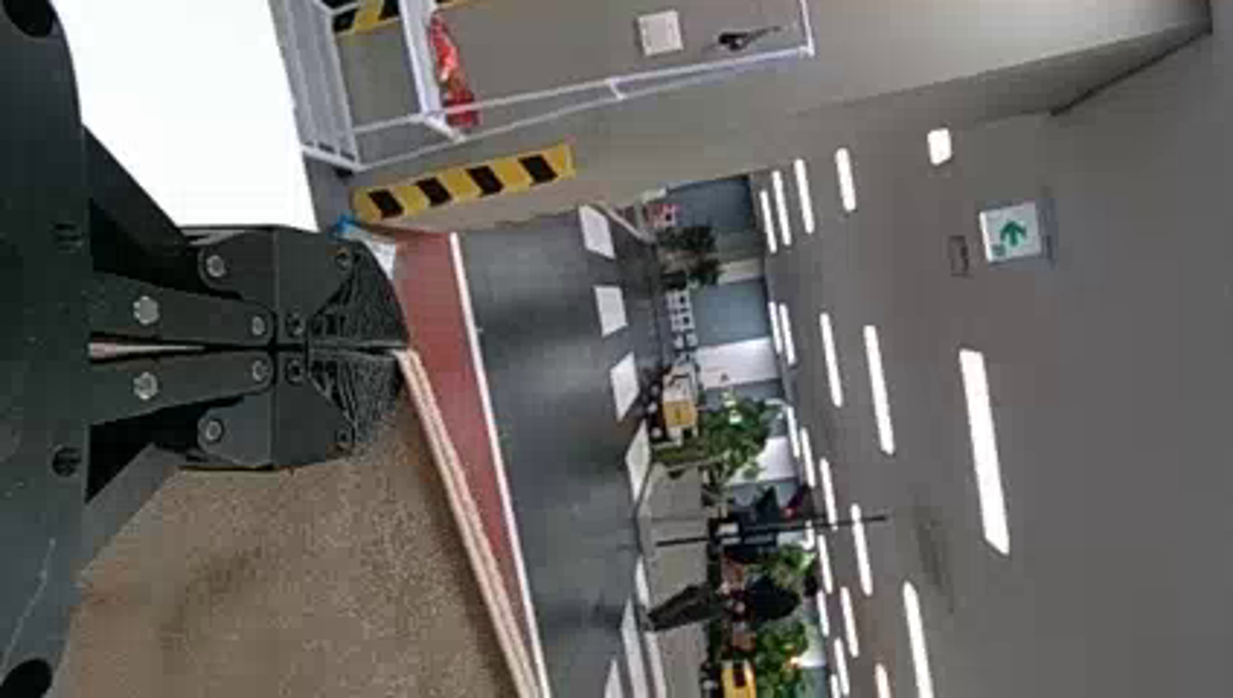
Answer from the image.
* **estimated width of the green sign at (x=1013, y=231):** 22 cm.
